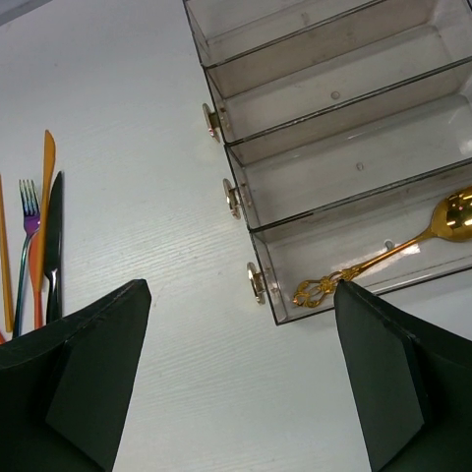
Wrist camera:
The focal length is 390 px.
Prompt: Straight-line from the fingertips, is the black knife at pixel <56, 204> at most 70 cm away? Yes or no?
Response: yes

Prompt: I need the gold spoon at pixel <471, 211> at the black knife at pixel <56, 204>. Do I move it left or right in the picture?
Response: left

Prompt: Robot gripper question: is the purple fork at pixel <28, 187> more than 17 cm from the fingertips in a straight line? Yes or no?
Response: yes

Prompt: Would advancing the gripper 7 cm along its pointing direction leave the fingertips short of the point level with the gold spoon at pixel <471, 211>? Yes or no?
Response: yes

